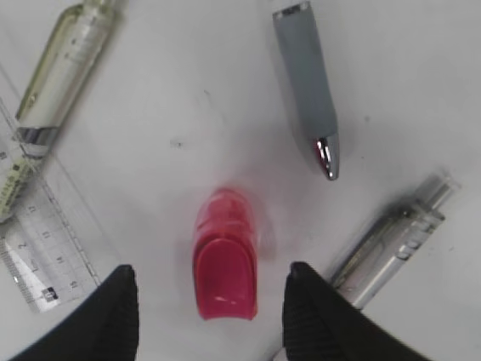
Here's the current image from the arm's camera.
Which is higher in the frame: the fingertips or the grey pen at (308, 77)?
In the frame, the grey pen at (308, 77) appears higher than the fingertips.
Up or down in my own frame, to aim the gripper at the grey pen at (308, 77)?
In the gripper's frame, pointing straight at the grey pen at (308, 77) requires the gripper to move up.
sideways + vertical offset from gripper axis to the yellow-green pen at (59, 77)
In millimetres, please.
In the end effector's frame, pointing the fingers straight at the yellow-green pen at (59, 77) calls for a shift of 47 mm left and 50 mm up.
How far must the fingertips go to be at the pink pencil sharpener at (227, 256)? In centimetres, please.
From the fingertips, the distance to the pink pencil sharpener at (227, 256) comes to 0.8 cm.
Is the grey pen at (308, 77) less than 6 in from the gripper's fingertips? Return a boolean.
True
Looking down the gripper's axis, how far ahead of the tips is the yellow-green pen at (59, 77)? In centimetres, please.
The approach-axis offset between the TCP and the yellow-green pen at (59, 77) is 3.8 cm.
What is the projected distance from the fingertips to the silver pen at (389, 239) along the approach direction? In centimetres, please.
Measured along the approach axis, the fingertips are short of the silver pen at (389, 239) by 2.2 cm.
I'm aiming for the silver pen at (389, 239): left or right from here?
The silver pen at (389, 239) lies to the gripper's right.
